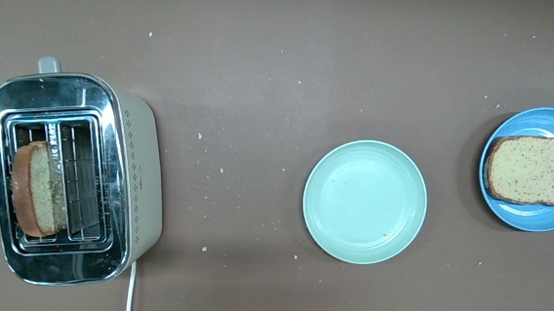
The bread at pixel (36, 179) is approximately 5.6 centimetres in width.
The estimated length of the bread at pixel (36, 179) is 10.0 centimetres.
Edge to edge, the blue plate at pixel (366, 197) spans 19.6 centimetres.
